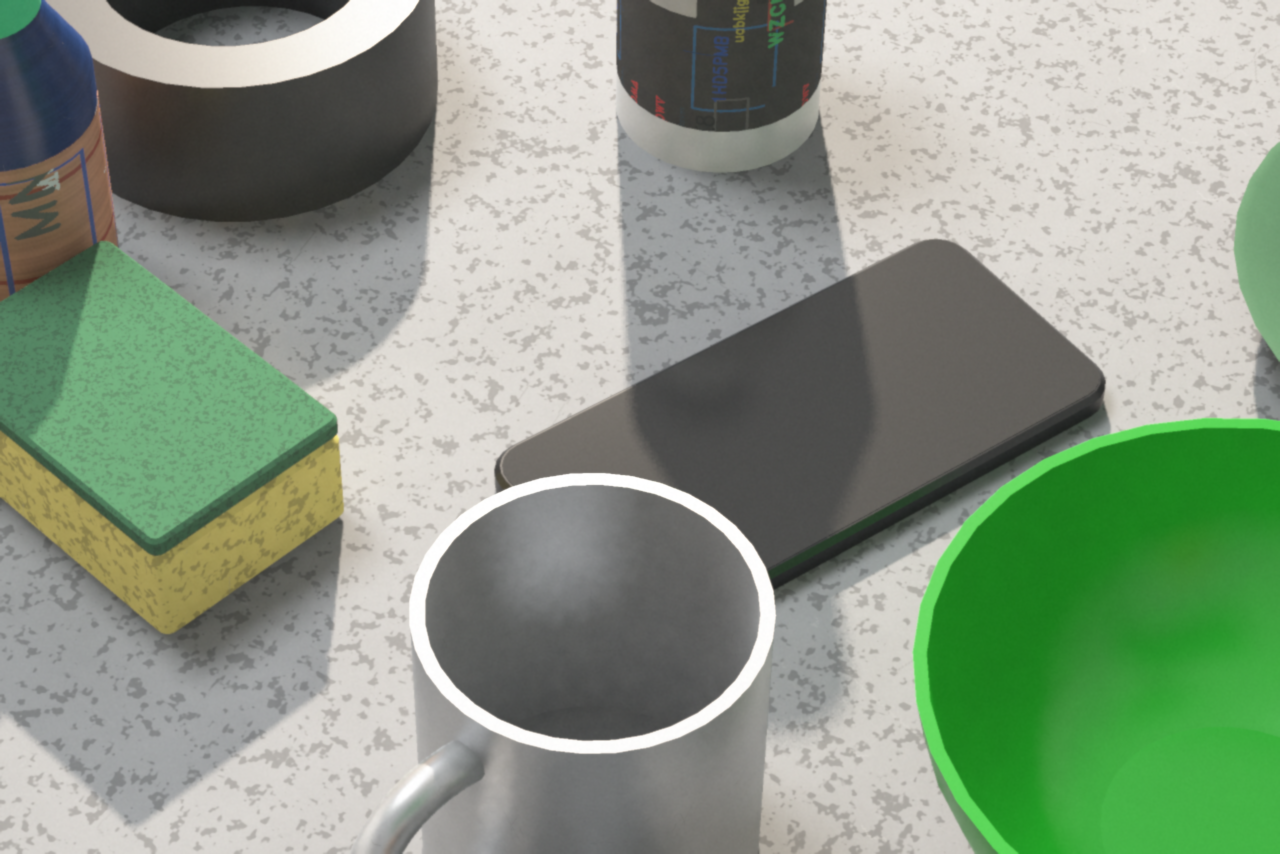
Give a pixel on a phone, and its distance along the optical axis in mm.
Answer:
(838,408), 822 mm

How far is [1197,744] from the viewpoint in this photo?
75.5cm

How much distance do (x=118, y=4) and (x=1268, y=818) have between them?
1.303 ft

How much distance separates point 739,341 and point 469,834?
0.195m

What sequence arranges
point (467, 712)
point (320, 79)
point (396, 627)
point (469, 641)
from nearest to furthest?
point (467, 712), point (469, 641), point (396, 627), point (320, 79)

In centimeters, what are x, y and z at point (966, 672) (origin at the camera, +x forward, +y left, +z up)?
(73.0, -7.4, -5.6)

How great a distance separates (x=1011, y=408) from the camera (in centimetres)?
82.3

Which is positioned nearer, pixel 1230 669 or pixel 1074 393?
pixel 1230 669

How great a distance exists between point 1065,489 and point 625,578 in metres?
0.105

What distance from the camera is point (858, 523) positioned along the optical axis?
0.796 m

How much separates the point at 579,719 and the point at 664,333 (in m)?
0.135

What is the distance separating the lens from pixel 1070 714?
2.470ft

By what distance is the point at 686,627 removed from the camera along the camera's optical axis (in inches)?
28.66

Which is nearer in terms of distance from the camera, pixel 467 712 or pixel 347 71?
pixel 467 712

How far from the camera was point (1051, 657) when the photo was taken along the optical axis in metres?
0.753

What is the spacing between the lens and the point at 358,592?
788mm

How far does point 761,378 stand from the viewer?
0.829 meters

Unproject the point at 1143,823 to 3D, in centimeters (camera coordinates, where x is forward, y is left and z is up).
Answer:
(73.9, -11.5, -9.1)
